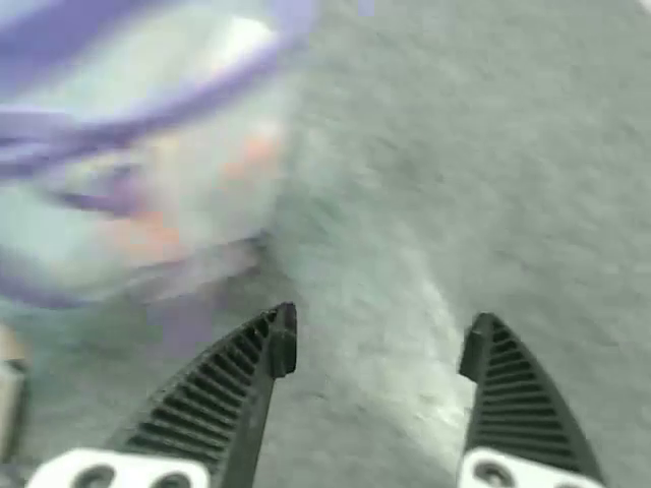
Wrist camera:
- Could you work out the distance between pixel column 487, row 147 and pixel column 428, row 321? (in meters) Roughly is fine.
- Roughly 0.14 meters.
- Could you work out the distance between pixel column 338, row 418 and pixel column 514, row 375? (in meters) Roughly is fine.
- Roughly 0.22 meters.
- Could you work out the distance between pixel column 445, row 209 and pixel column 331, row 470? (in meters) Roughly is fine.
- Roughly 0.19 meters.
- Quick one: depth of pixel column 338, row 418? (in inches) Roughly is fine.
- Roughly 12 inches.
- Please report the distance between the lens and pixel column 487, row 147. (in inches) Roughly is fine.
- Roughly 13 inches.
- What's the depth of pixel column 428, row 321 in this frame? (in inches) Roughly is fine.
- Roughly 13 inches.
